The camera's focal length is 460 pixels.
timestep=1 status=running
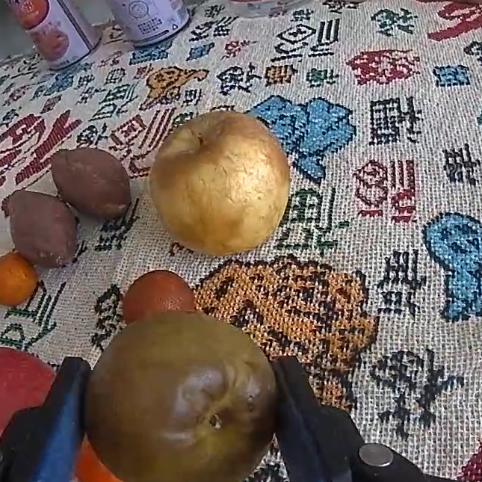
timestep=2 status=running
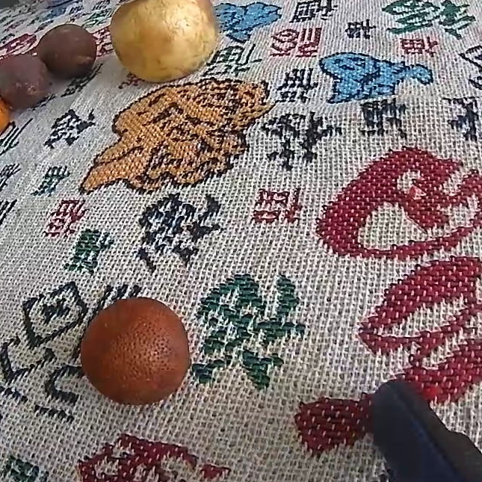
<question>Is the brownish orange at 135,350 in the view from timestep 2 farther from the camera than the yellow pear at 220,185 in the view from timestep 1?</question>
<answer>No.</answer>
